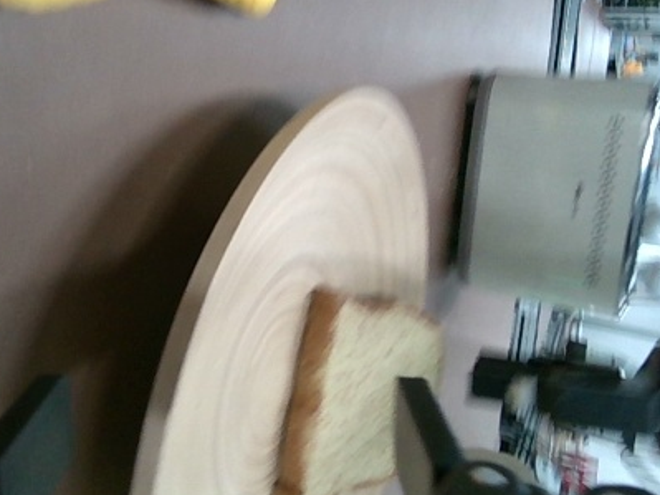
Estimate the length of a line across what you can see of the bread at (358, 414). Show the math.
Actual size ~ 11.6 cm
Endpoints: (343, 491), (382, 298)
Apparent size = sqrt((382 - 343)**2 + (491 - 298)**2) = 197 px
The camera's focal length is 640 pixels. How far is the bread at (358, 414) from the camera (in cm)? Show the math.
Distance from the camera = focal length * actual size / apparent size = 640 * 11.6 / 197 = 37.7 cm
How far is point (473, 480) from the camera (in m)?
0.11
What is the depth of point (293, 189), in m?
0.29
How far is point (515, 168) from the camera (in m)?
0.66
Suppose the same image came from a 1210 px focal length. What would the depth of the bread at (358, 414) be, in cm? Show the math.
Distance from the camera = focal length * actual size / apparent size = 1210 * 11.6 / 197 = 71.2 cm
